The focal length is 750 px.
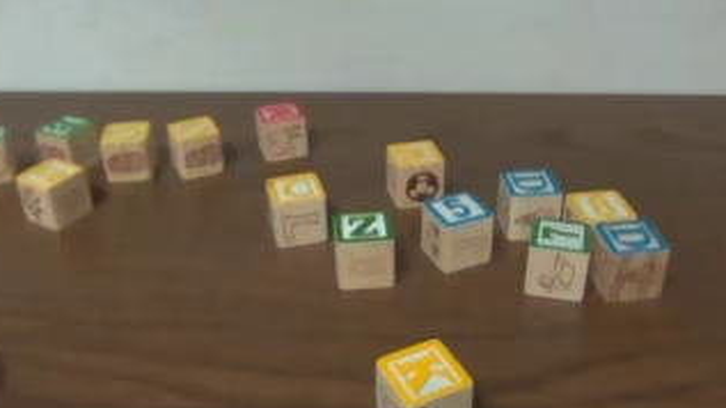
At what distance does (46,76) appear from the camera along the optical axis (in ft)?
2.089

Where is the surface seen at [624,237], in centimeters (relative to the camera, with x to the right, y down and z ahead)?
(13.4, 1.7, 38.0)

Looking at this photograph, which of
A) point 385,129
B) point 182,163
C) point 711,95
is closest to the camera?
point 182,163

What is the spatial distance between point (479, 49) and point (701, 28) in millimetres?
173

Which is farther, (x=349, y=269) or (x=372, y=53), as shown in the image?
(x=372, y=53)

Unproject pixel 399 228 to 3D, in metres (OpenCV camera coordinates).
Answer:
(0.022, 0.014, 0.446)

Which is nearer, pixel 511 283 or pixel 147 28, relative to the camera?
pixel 511 283

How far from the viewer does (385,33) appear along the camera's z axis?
59.8 centimetres

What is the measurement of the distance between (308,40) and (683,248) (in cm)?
33.2

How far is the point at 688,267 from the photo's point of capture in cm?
40.7

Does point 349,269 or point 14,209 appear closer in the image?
point 349,269

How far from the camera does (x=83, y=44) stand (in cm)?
62.0

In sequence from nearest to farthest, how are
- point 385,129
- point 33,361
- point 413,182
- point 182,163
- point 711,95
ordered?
1. point 33,361
2. point 413,182
3. point 182,163
4. point 385,129
5. point 711,95

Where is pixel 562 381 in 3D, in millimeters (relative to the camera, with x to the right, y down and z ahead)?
(90, 80, 335)

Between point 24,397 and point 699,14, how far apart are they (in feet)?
1.747

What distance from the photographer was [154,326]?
14.77 inches

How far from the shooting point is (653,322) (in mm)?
369

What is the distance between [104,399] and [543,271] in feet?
0.726

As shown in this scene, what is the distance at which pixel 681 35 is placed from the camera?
1.912 feet

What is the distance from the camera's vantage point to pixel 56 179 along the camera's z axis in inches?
17.41

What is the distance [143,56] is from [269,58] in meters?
0.107

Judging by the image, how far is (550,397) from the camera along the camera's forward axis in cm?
32.7

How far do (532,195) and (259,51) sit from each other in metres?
0.292
